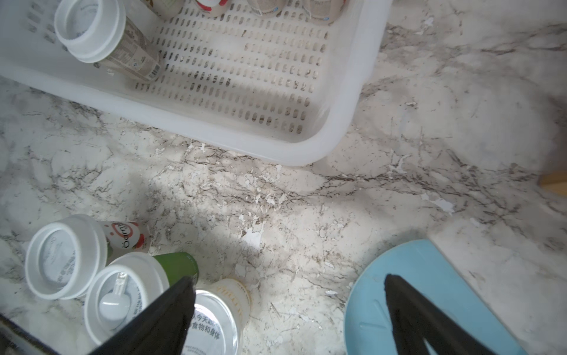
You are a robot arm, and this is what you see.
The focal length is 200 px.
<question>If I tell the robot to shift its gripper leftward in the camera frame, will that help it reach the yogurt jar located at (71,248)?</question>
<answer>Yes.</answer>
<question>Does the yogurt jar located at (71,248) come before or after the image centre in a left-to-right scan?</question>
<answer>Before.</answer>
